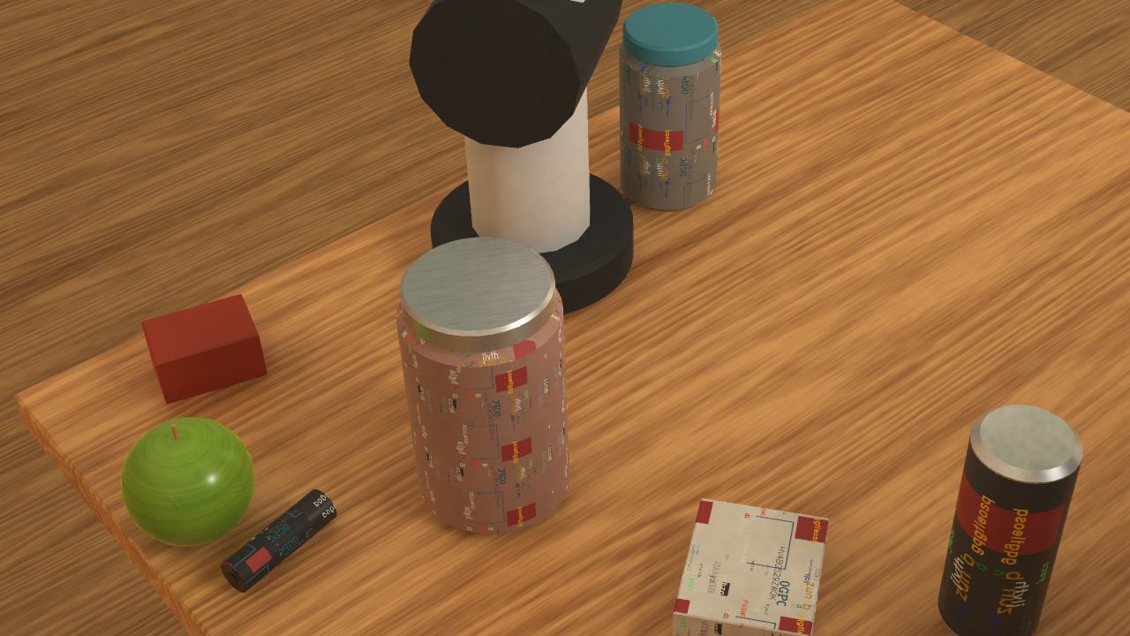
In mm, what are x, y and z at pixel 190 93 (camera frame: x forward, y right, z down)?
(2665, -653, -392)

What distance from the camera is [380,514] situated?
89.4cm

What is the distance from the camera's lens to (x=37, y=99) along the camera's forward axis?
2.67 metres

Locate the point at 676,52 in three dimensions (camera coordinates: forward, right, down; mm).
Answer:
(1022, 75, -177)

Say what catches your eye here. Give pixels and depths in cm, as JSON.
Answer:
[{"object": "jar", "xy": [485, 383], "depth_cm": 79.7}, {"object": "block", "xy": [204, 348], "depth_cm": 95.7}]

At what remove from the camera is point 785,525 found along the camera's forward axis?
33.10 inches

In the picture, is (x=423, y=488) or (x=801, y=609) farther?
(x=423, y=488)

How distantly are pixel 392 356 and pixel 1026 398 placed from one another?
403 mm

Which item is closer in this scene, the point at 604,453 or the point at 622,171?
the point at 604,453

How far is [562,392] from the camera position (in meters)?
0.84

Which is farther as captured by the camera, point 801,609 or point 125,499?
point 125,499

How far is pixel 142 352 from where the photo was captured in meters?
1.01

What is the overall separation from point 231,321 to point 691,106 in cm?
34.2

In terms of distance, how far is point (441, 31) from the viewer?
0.90 metres

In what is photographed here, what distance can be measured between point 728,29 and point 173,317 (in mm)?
1945

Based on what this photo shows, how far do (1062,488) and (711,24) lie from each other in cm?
44.4

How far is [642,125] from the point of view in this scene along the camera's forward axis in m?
1.06

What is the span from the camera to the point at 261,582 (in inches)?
33.75
